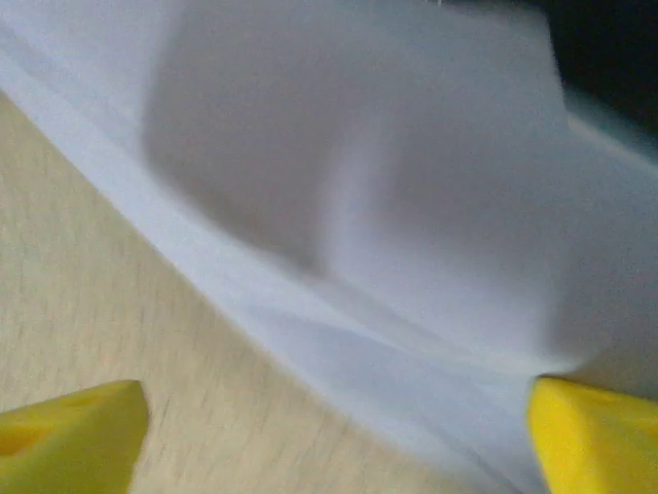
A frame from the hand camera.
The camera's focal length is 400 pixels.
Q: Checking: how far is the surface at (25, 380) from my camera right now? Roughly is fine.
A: 28 cm.
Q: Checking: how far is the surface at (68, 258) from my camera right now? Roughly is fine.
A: 33 cm.
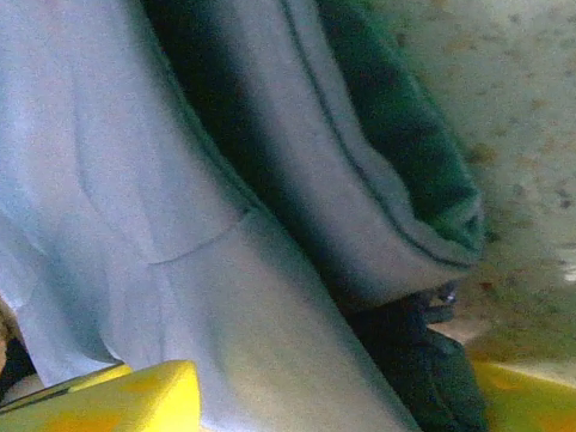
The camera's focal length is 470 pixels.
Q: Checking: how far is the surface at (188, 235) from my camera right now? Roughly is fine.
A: 10 cm.
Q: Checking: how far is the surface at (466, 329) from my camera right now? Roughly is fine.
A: 8 cm.
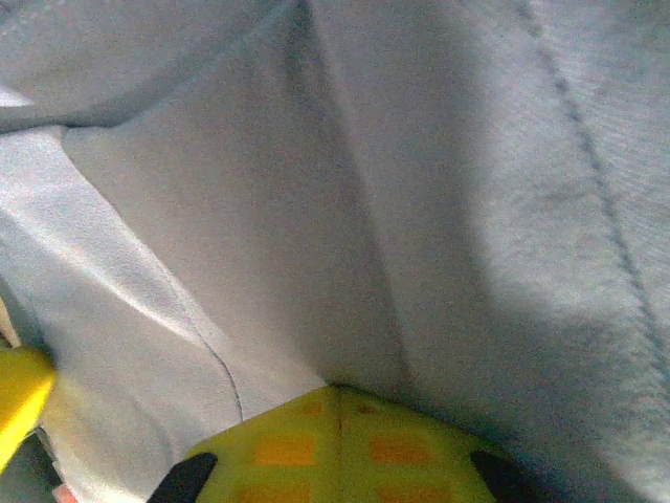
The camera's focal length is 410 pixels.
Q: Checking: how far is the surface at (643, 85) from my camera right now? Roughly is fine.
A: 4 cm.
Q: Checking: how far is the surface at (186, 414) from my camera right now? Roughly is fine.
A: 16 cm.
